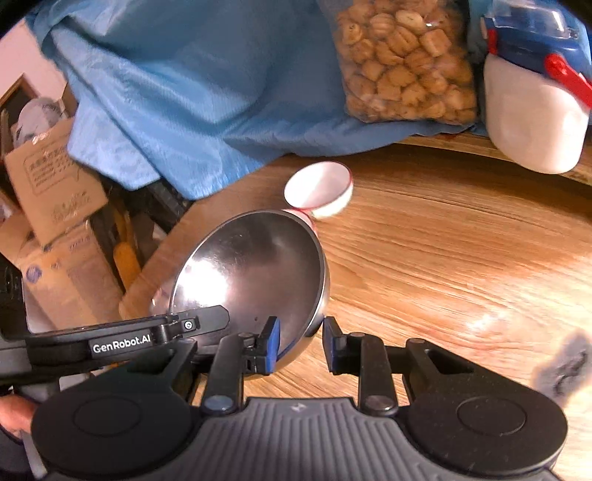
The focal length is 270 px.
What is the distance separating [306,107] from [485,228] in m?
0.298

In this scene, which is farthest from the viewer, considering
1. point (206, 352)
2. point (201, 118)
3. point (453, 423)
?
point (201, 118)

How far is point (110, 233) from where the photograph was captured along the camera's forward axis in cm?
56.2

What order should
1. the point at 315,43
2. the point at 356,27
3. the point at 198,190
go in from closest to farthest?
the point at 356,27 → the point at 315,43 → the point at 198,190

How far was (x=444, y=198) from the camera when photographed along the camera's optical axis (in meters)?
0.284

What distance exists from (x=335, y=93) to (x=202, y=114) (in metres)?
0.221

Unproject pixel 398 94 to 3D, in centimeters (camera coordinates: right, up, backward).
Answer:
(10.3, 16.9, -23.8)

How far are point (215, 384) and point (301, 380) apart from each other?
0.190 metres

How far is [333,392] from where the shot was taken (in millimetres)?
217

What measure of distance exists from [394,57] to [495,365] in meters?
0.293

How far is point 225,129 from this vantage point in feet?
1.458

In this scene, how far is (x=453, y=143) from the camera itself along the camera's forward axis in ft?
0.791

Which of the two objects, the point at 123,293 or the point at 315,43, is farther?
the point at 123,293

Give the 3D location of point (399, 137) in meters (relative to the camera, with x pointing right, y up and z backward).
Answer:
(0.112, 0.134, -0.274)

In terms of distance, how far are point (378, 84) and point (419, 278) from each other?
20.5 cm

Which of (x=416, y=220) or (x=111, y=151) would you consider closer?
(x=416, y=220)

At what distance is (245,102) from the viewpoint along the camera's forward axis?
1.303 feet

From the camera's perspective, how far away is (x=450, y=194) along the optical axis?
0.929 ft

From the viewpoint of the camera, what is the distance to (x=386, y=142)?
0.287 meters

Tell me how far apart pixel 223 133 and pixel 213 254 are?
344 millimetres

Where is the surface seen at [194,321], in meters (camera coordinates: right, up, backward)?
(-0.062, -0.038, -0.152)

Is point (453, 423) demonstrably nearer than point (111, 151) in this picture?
Yes

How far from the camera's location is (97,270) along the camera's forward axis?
0.455 meters
